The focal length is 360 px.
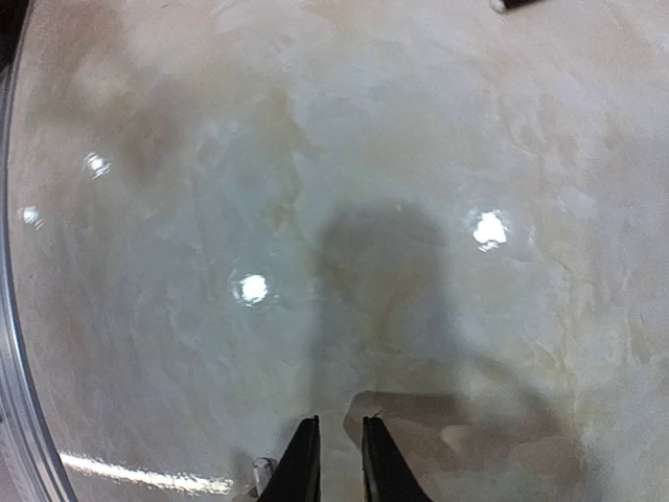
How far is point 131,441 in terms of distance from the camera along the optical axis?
0.133 metres

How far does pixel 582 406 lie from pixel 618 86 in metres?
0.103

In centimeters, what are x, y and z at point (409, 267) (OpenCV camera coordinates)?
(2.1, 0.5, 10.1)

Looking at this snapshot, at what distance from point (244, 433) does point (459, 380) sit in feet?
0.256

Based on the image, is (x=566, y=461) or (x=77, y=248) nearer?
(x=566, y=461)

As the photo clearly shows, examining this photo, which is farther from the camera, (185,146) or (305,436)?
(185,146)

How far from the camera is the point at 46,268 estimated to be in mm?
153

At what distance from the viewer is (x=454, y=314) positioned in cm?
9.7

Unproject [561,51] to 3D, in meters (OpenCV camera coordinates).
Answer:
(0.073, -0.064, 0.087)

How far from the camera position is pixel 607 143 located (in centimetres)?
8.4

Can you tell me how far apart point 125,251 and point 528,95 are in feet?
0.526

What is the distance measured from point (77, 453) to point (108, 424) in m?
0.053

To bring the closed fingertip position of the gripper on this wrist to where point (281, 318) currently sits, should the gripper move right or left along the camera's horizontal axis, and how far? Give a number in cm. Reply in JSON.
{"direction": "left", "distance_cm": 1.9}

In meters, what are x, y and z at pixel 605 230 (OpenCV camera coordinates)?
(0.080, -0.006, 0.085)

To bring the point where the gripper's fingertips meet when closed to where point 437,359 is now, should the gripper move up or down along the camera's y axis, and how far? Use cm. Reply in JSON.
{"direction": "up", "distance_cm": 2.1}

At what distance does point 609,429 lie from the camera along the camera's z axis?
0.266 ft

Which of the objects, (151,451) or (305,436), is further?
(151,451)

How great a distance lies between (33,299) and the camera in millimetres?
158

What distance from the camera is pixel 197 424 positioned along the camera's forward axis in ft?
0.400

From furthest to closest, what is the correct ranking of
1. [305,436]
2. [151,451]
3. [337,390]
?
[151,451] → [337,390] → [305,436]

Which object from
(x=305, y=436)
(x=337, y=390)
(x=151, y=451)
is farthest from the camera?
(x=151, y=451)

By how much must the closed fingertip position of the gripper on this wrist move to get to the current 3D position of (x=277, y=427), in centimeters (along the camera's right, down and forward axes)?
(-2.1, 0.9, 1.9)

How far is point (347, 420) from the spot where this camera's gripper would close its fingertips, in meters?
0.013

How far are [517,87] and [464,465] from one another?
12.0 centimetres

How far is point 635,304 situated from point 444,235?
6.6 cm

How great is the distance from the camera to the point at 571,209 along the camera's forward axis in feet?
0.289

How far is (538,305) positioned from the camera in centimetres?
9.0
